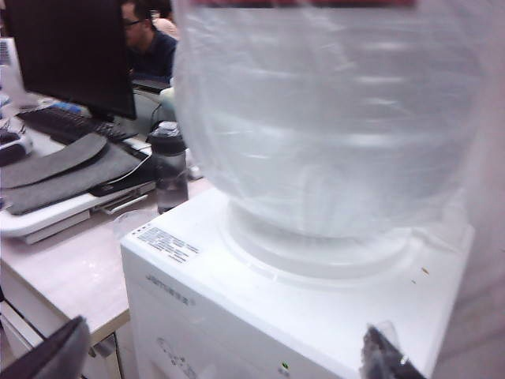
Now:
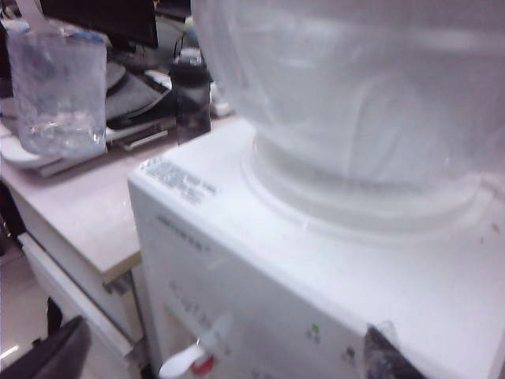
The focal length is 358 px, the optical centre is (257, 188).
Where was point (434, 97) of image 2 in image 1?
[355, 177]
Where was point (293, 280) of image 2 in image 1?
[265, 323]
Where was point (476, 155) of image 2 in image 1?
[395, 215]
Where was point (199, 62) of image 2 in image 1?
[175, 133]
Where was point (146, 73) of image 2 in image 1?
[125, 141]
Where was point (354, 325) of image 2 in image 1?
[318, 359]
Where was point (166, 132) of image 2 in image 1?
[146, 196]
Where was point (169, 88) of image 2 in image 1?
[148, 154]
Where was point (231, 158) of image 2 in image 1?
[210, 221]
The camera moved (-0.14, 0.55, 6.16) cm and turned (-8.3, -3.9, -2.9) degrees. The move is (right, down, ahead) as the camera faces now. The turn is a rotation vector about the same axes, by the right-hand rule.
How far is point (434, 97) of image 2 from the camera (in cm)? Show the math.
Same point in image 1: (355, 177)
Lens distortion: small
Without the rotation = (355, 177) rotated by (8.3, 3.9, 2.9) degrees = (385, 130)
Parallax in x = 385 − 434 = -49 px
Pixels from centre = 385 − 257 = 128 px
Depth = (focal length × move right − pixels from centre × move ahead) ÷ parallax = (358 × (-0.14) − 128 × 6.16) ÷ (-49) = (-50.12 − 788.48) ÷ (-49) = -838.6 ÷ (-49) = 17.1 cm
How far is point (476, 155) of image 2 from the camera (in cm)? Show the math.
Same point in image 1: (395, 215)
Lens distortion: small
Without the rotation = (395, 215) rotated by (8.3, 3.9, 2.9) degrees = (423, 171)
Parallax in x = 423 − 476 = -53 px
Pixels from centre = 423 − 257 = 166 px
Depth = (focal length × move right − pixels from centre × move ahead) ÷ parallax = (358 × (-0.14) − 166 × 6.16) ÷ (-53) = (-50.12 − 1022.56) ÷ (-53) = -1072.68 ÷ (-53) = 20.2 cm
